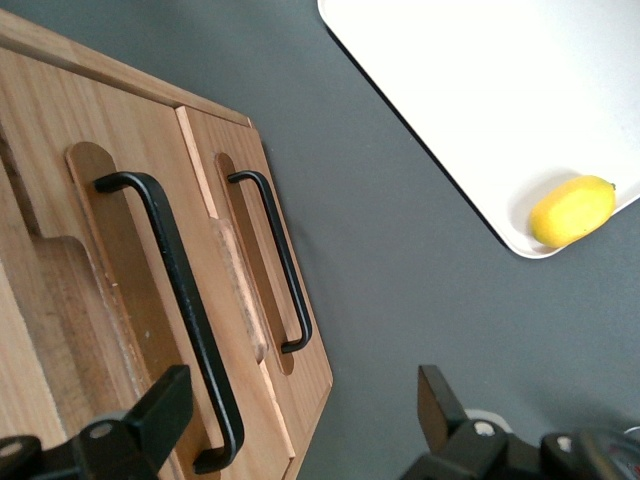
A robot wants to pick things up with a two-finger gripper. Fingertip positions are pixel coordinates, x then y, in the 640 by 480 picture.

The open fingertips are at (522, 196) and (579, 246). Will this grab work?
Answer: Yes

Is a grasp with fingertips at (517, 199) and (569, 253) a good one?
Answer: Yes

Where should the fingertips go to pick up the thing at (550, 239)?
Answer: [[543, 178], [589, 239]]

